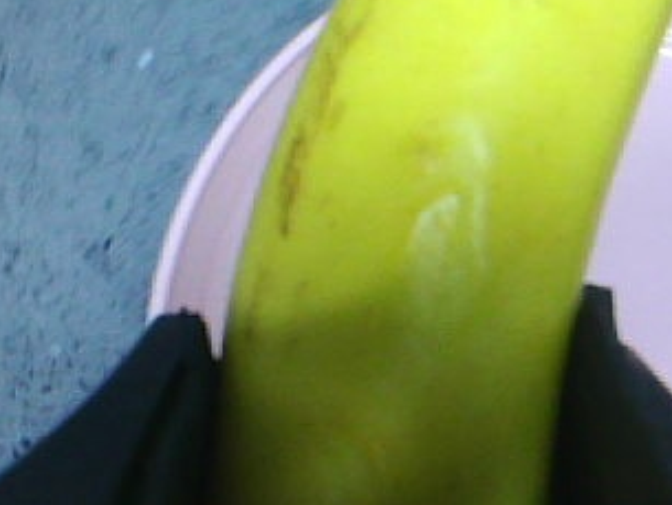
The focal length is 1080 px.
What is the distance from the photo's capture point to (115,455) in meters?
0.09

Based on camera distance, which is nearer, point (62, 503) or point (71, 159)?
point (62, 503)

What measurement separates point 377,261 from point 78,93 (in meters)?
0.17

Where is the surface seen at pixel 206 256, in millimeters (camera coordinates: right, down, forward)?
(-27, 1, 230)

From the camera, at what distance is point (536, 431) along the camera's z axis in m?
0.11

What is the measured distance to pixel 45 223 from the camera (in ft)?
0.83

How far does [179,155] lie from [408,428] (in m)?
0.16

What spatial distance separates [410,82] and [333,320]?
0.97 inches

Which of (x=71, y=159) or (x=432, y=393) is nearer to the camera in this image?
(x=432, y=393)

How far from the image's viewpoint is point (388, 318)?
0.10m

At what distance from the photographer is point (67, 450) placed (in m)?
0.09

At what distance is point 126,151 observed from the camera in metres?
0.26

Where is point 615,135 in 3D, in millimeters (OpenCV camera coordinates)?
(30, -12, 114)

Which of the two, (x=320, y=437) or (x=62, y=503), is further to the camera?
(x=320, y=437)

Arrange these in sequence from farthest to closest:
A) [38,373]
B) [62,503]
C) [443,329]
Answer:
[38,373]
[443,329]
[62,503]

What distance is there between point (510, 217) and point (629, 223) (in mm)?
144

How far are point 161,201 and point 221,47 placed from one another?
0.04 metres

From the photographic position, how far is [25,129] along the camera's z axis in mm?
259

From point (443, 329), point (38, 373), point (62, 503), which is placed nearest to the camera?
point (62, 503)

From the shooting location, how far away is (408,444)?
104 mm

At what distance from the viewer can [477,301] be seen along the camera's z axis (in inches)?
4.10

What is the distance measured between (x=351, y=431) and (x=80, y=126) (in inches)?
6.78

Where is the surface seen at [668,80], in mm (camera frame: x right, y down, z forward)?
(78, -40, 247)
